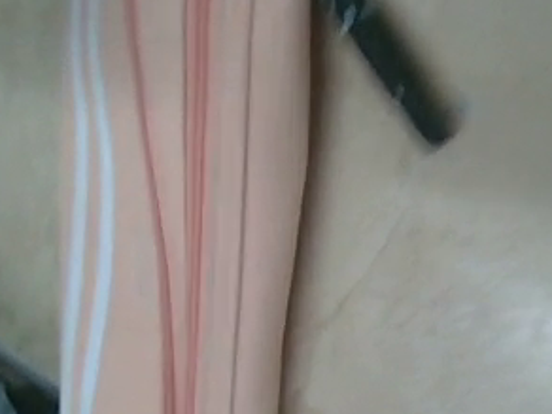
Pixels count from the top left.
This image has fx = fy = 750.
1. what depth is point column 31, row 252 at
Maybe 0.334 meters.
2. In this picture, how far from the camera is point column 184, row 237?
Somewhere near 0.210 meters.
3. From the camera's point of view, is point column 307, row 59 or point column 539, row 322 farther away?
Point column 307, row 59 is the farther one.
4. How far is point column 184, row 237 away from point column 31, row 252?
Estimated: 0.149 meters.
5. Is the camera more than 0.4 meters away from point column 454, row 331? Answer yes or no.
no
